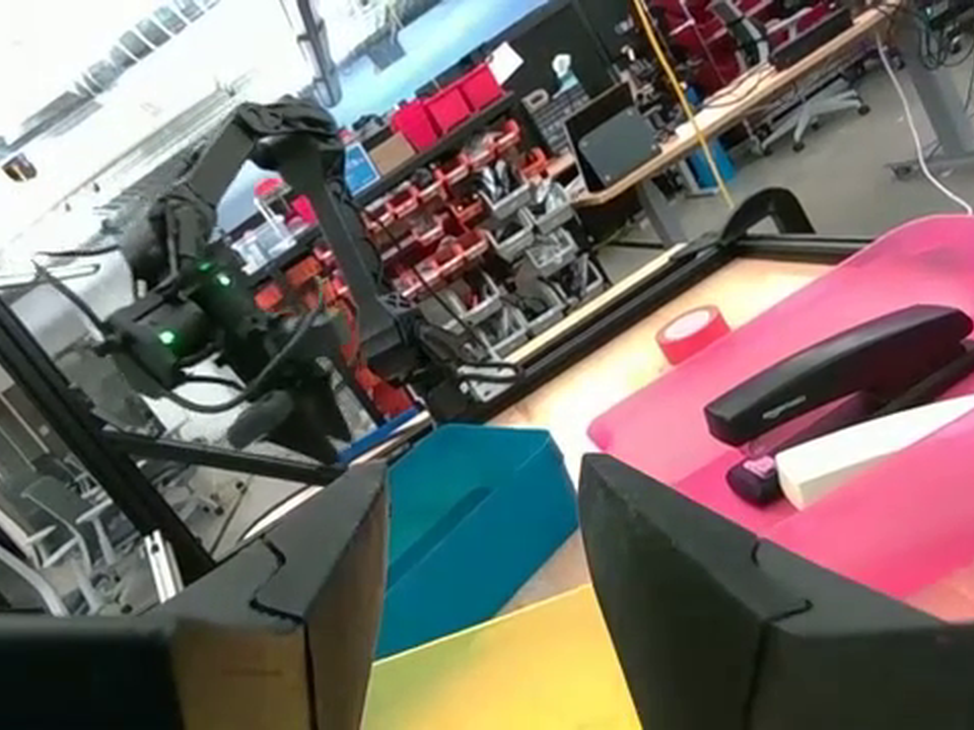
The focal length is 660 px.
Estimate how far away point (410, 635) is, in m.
0.40
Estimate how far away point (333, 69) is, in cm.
426.6
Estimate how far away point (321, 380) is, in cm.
61.1
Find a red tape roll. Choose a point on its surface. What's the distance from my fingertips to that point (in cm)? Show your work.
Where the fingertips would meet: at (483, 481), depth ≈ 10.9 cm
Red tape roll: at (697, 327), depth ≈ 58.2 cm
Ahead = object depth - fingertip depth = 58.2 - 10.9 = 47.3 cm
Right of the fingertips ≈ 23.6 cm
Down from the fingertips ≈ -5.6 cm
Distance = √(ahead² + right² + down²) = √(47.3² + 23.6² + (-5.6)²) = 53.2 cm
